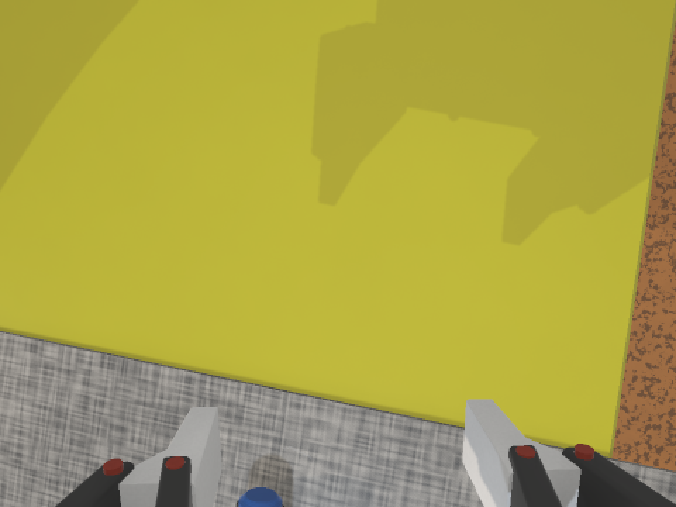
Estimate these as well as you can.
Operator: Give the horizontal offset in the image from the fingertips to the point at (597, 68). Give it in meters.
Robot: From here, 0.120 m right.
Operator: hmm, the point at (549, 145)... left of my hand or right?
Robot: Confirmed: right.
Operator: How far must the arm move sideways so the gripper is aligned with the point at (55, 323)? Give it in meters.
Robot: That's 0.150 m left.
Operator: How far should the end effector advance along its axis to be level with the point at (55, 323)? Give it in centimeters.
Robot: That'd be 13.1 cm.
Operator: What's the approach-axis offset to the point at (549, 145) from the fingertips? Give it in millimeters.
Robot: That'd be 91 mm.
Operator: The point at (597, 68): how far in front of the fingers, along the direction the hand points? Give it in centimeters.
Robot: 9.4 cm from the fingertips.
